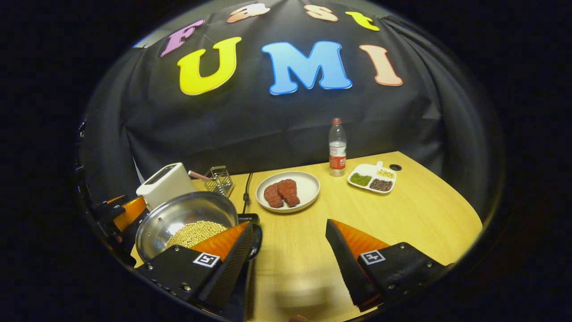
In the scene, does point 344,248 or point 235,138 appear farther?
point 235,138

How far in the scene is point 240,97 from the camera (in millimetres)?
493

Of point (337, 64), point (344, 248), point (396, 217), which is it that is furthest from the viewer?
point (337, 64)

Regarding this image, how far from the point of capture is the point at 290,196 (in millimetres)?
406

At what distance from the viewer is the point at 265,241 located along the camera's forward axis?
0.292 metres

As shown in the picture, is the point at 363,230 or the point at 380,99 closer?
the point at 363,230

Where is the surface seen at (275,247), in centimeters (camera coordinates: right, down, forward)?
(-2.6, 21.4, 27.2)

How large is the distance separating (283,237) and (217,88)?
63.8cm

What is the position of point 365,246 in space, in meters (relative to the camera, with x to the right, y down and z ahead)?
(0.058, 0.068, 0.077)

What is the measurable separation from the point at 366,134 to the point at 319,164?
269mm

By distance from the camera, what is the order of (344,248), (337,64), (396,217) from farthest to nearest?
1. (337,64)
2. (396,217)
3. (344,248)

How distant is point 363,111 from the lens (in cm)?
51.2

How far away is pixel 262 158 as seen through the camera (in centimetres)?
61.8

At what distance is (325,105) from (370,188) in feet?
1.288

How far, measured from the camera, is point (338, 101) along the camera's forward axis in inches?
19.86

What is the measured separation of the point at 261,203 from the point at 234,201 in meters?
0.119

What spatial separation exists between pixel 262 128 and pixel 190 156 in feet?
1.304

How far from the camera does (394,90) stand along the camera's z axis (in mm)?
436

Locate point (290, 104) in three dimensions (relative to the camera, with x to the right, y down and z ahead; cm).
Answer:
(1.5, -26.7, 51.7)

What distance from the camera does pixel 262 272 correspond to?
21.0cm

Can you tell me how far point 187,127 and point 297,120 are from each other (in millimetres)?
504

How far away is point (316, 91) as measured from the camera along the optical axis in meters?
0.492

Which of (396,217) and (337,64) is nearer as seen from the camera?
(396,217)
